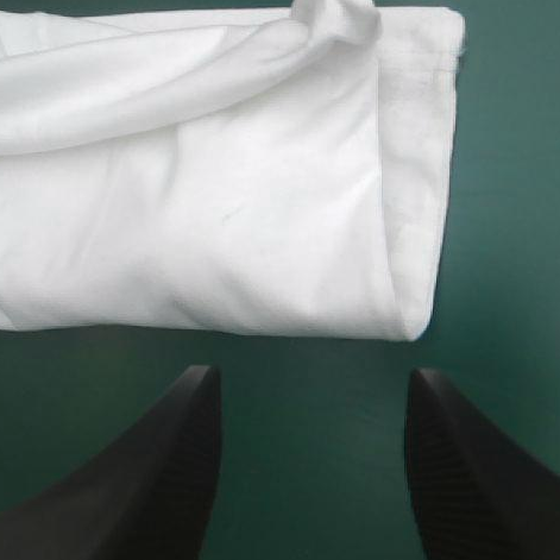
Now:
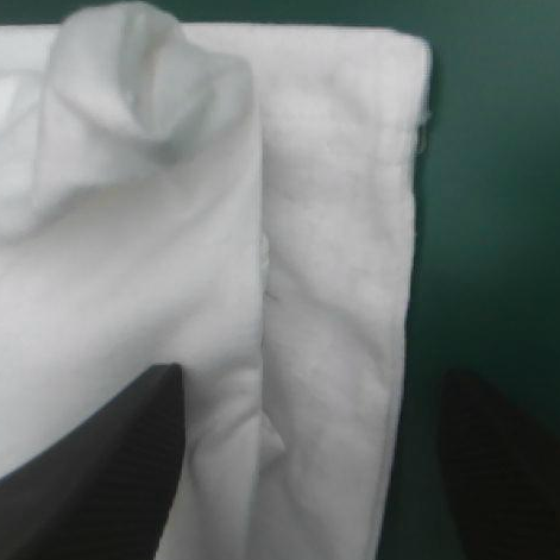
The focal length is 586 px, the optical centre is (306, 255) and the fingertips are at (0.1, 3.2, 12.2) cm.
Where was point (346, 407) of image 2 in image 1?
[413, 216]
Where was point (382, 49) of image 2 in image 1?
[443, 16]
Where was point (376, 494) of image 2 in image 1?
[434, 257]
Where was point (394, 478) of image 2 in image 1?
[441, 252]
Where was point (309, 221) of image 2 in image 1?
[394, 112]
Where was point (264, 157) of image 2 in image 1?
[379, 68]
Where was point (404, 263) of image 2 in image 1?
[450, 128]
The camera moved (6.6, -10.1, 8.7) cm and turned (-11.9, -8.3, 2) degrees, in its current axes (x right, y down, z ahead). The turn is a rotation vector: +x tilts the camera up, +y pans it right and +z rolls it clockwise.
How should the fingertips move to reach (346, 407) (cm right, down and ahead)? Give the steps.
Match in image 1: (413, 216)
Lens distortion: small
Without the rotation = (413, 216) rotated by (11.9, 8.3, -2) degrees = (506, 80)
Parallax in y = 80 - 407 = -327 px
Pixels from centre = 80 - 255 = -175 px
Depth = (focal length · move down - pixels from centre · move ahead) / parallax = (586 · (-10.1) - (-175) · 8.7) / (-327) = (-5918.6 - (-1522.5)) / (-327) = -4396.1 / (-327) = 13.4 cm
Right of the camera = (x - centre x) · depth / focal length = (346 - 306) · 13.4 / 586 = 0.9 cm
Down from the camera = (y - centre y) · depth / focal length = (407 - 255) · 13.4 / 586 = 3.5 cm
Offset = (right, down, depth) - fingertips = (0.9, 3.5, 13.4) - (0.1, 3.2, 12.2) = (0.8, 0.3, 1.2) cm
Would the fingertips close on that exact spot? maybe
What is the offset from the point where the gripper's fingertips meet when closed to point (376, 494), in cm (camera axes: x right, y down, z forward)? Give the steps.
Match in image 1: (434, 257)
Lens distortion: small
Without the rotation = (434, 257) rotated by (11.9, 8.3, -2) degrees = (529, 124)
Parallax in y = 124 - 494 = -370 px
Pixels from centre = 124 - 255 = -131 px
Depth = (focal length · move down - pixels from centre · move ahead) / parallax = (586 · (-10.1) - (-131) · 8.7) / (-370) = (-5918.6 - (-1139.7)) / (-370) = -4778.9 / (-370) = 12.9 cm
Right of the camera = (x - centre x) · depth / focal length = (376 - 306) · 12.9 / 586 = 1.5 cm
Down from the camera = (y - centre y) · depth / focal length = (494 - 255) · 12.9 / 586 = 5.3 cm
Offset = (right, down, depth) - fingertips = (1.5, 5.3, 12.9) - (0.1, 3.2, 12.2) = (1.4, 2.1, 0.7) cm
Would the fingertips close on that exact spot? no
